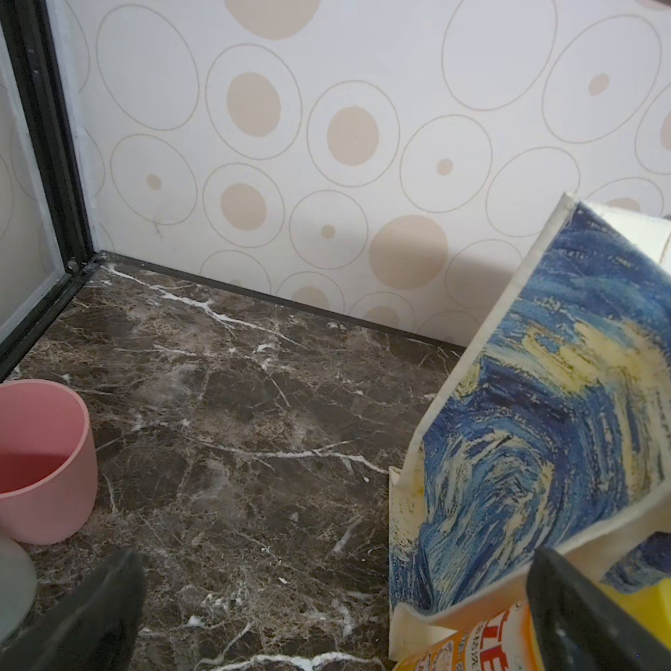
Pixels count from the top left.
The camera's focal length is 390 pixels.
What left-right shift would put the TCP in line with the shopping bag at column 566, row 394?
A) right: 110 mm
B) left: 110 mm
Answer: A)
How far ahead along the tool axis is the shopping bag at column 566, row 394 from the TCP?
A) 95 mm
B) 54 mm
Answer: A)
